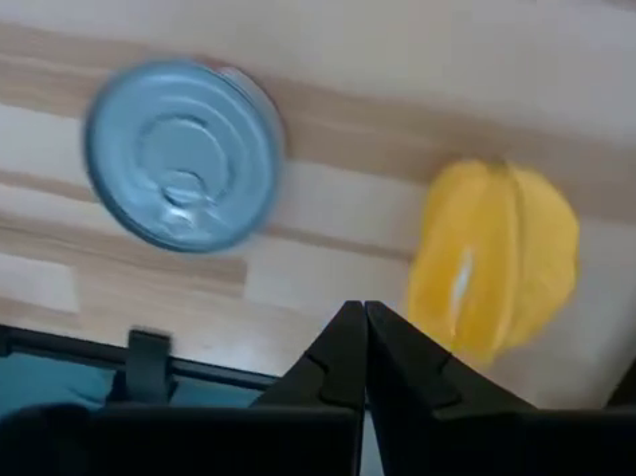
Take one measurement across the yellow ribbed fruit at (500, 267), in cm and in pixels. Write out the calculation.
Actual size ≈ 6.3 cm
Endpoints: (418, 251), (575, 282)
Apparent size = √((575 − 418)² + (282 − 251)²) = 160 px
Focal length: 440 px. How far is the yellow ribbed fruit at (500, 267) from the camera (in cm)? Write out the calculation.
Distance = focal length × actual size / apparent size = 440 × 6.3 / 160 = 17.3 cm
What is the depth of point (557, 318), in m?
0.243
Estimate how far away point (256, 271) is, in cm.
24.4
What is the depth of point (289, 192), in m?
0.222
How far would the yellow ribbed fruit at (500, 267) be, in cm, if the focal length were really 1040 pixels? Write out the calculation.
Distance = focal length × actual size / apparent size = 1040 × 6.3 / 160 = 41.0 cm
